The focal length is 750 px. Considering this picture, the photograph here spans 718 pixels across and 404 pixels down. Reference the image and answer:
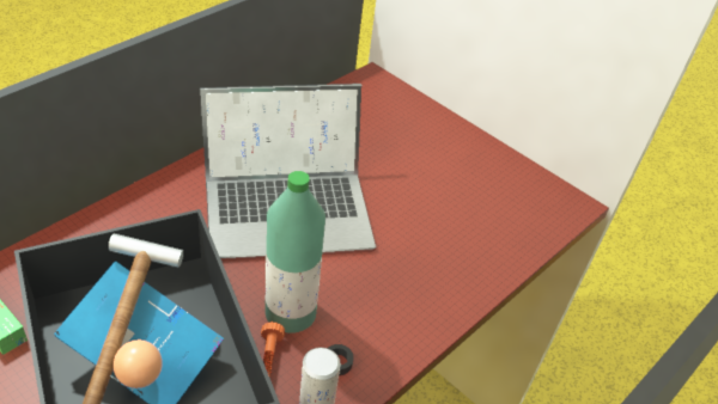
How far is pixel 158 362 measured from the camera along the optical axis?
102.3 cm

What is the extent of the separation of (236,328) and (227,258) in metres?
0.203

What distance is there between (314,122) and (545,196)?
50.0 centimetres

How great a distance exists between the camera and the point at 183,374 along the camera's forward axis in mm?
1114

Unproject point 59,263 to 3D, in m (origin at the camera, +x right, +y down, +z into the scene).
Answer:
(-0.491, 0.101, 1.199)

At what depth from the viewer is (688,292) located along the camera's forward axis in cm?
262.5

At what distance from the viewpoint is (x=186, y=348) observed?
1.129 meters

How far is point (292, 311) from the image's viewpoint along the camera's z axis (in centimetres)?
119.7

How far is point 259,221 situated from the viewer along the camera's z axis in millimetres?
1400

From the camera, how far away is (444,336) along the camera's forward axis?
1267mm

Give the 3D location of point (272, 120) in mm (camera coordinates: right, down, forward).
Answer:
(-168, -158, 1438)

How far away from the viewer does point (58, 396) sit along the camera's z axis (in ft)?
3.624

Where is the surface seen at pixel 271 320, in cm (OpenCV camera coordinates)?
(-14.7, 19.9, 123.7)

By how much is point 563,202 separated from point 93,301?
93.6 cm

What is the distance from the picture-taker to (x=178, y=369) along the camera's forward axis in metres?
1.114
